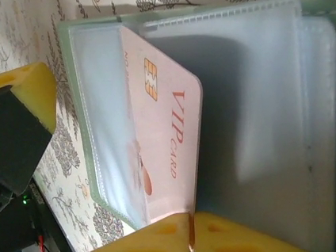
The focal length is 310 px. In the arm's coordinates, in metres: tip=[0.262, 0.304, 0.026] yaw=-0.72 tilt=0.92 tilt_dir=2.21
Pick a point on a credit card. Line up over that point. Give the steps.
Credit card: pixel (162, 133)
Going straight down, the gripper lands at: (211, 217)
Error right in the picture ≈ -0.016 m
Error up in the picture ≈ 0.026 m
Picture right, in the arm's axes = (cos(yaw), sin(yaw)) = (cos(-0.72), sin(-0.72)) = (0.752, -0.659)
Picture up, in the arm's axes = (-sin(yaw), cos(yaw)) = (0.659, 0.752)
Move = error right * picture right + error up * picture up = -0.016 * (0.752, -0.659) + 0.026 * (0.659, 0.752) = (0.005, 0.030) m
Goal = tip + move = (0.262, 0.304) + (0.005, 0.030) = (0.267, 0.334) m
Length of the move = sqrt(0.005^2 + 0.030^2) = 0.030 m
Lined up before moving (within 0.02 m)? 0.030 >= 0.02, so no
